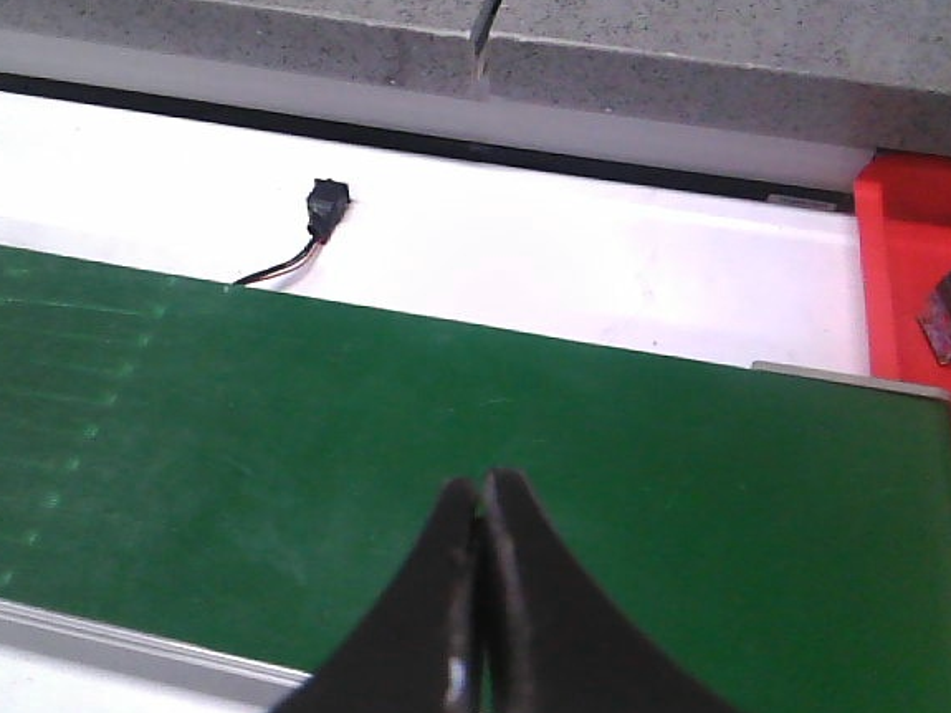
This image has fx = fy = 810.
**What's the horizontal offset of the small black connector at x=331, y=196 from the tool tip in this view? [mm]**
Roughly 89 millimeters left.

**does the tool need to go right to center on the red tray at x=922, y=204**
yes

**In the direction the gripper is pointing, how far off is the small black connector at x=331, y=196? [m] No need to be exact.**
About 0.37 meters.

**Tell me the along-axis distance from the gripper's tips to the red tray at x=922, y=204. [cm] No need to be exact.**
Approx. 35 centimeters.

